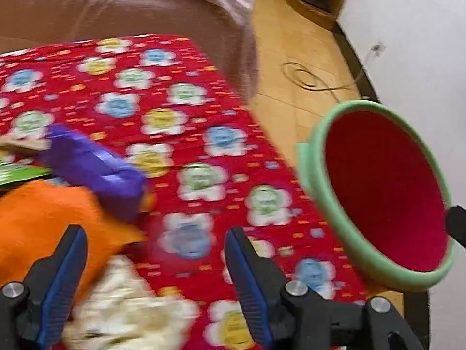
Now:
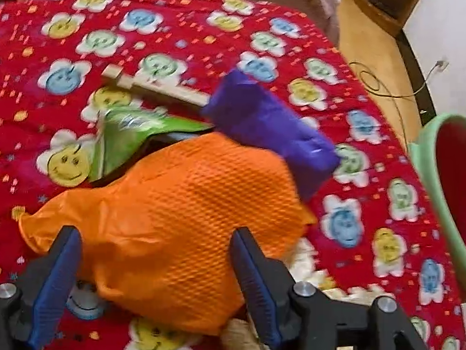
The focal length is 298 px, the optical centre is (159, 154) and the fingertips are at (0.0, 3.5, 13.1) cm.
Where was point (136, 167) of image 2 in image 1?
out of view
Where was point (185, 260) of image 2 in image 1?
[14, 274]
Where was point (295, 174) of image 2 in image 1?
[103, 203]
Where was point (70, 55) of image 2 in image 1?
out of view
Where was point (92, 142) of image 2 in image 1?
out of view
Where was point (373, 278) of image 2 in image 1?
[223, 285]
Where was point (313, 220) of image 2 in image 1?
[139, 239]
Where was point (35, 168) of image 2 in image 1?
out of view
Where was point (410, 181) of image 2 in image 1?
[280, 185]
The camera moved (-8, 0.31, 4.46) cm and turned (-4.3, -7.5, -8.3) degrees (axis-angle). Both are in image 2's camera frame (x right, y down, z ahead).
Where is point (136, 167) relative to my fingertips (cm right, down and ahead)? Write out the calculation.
Same point in image 1: out of view, so can't triangulate
Depth ~ 13.8 cm
Right of the camera = (x - centre x) * depth / focal length = (136 - 159) * 13.8 / 298 = -1.1 cm
Down from the camera = (y - centre y) * depth / focal length = (167 - 154) * 13.8 / 298 = 0.6 cm
Offset = (right, down, depth) - fingertips = (-1.1, 0.6, 13.8) - (0.0, 3.5, 13.1) = (-1.1, -2.9, 0.7) cm
Between the fingers? no
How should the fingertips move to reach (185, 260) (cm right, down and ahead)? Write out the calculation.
Same point in image 1: (14, 274)
Lens distortion: too large to triangulate
Depth ~ 11.2 cm
Right of the camera ~ 1.0 cm
Down from the camera ~ 4.2 cm
Offset = (right, down, depth) - fingertips = (1.0, 4.2, 11.2) - (0.0, 3.5, 13.1) = (1.0, 0.7, -1.9) cm
Between the fingers? yes
